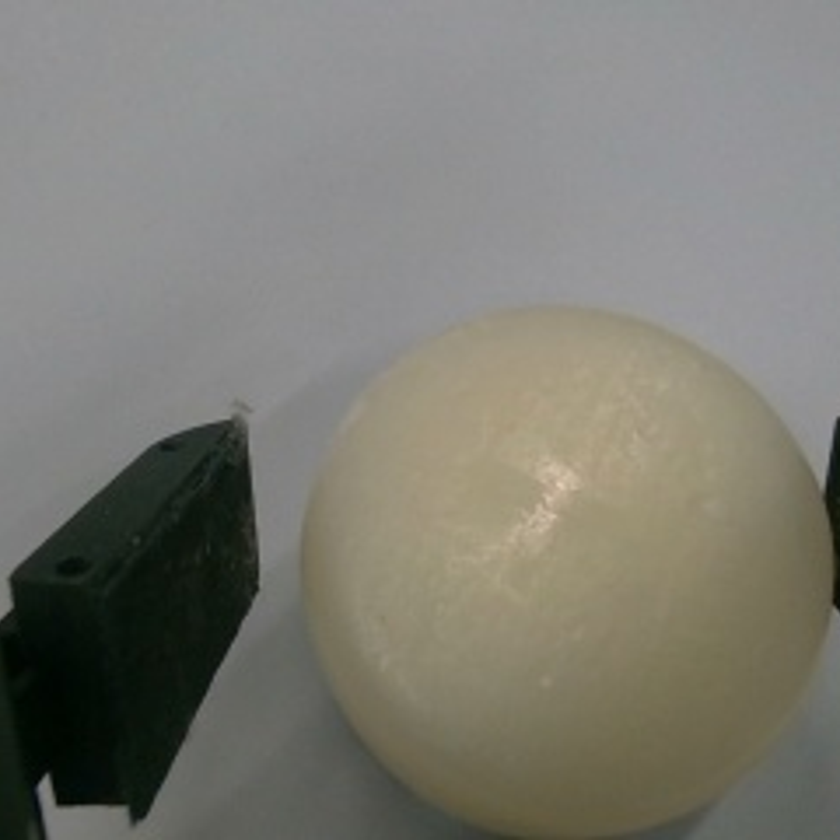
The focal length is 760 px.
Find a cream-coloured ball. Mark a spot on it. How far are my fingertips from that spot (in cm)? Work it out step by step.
Where the fingertips would meet: pixel (523, 470), depth ≈ 11.4 cm
Cream-coloured ball: pixel (568, 561), depth ≈ 8.7 cm
Ahead = object depth − fingertip depth = 8.7 − 11.4 = -2.7 cm
Right of the fingertips ≈ 0.3 cm
Down from the fingertips ≈ 0.9 cm
Distance = √(ahead² + right² + down²) = √((-2.7)² + 0.3² + 0.9²) = 2.9 cm
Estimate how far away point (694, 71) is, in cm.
16.9
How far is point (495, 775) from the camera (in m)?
0.081
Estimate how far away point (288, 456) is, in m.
0.129
